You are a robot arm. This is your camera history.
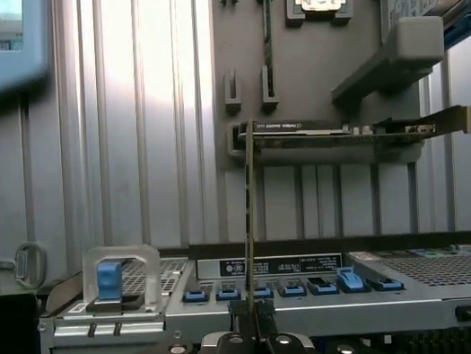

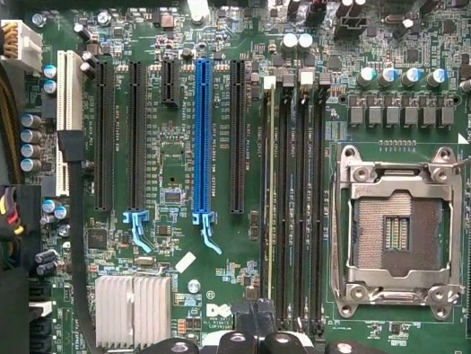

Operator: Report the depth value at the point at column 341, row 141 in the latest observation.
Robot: 0.215 meters
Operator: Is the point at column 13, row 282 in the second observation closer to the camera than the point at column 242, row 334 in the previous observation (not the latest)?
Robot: no
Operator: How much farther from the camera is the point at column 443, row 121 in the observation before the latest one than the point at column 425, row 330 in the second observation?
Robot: 0.065 meters
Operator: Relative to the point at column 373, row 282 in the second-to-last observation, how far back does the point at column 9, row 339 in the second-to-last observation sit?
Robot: 0.110 meters
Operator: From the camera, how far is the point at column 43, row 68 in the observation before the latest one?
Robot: 0.327 meters
